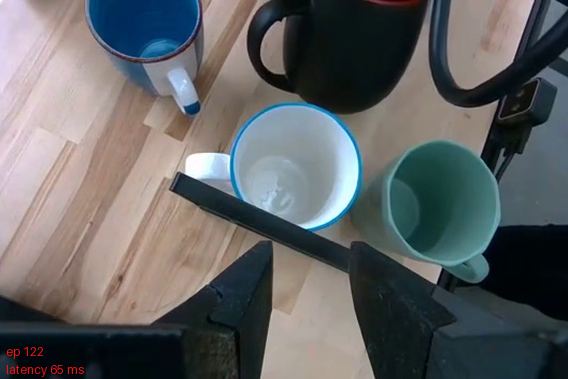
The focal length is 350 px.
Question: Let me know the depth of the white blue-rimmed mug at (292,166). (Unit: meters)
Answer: 0.323

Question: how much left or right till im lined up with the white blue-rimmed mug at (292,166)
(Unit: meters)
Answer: 0.003 to the left

